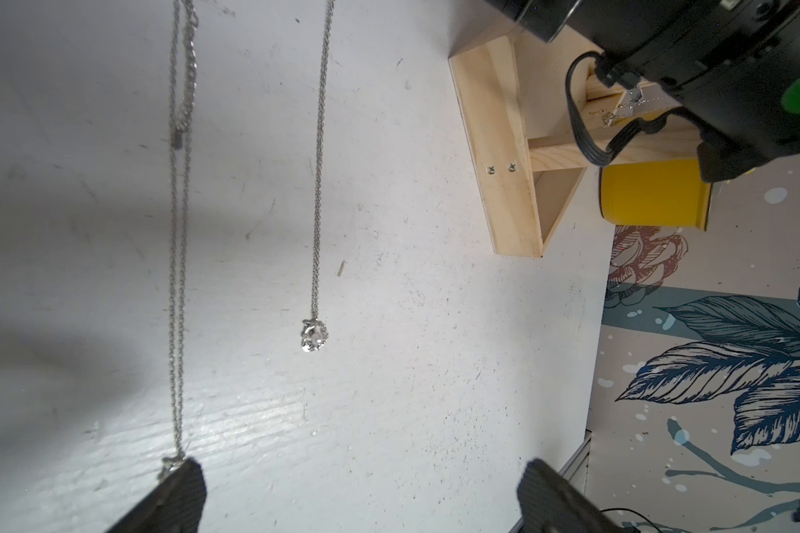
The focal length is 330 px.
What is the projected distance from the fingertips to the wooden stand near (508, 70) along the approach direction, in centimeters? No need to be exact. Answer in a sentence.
The axial distance from the jaws to the wooden stand near (508, 70) is 17 cm.
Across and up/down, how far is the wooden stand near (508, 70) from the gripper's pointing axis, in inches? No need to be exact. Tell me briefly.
You'd move 3 in to the right and 4 in up.
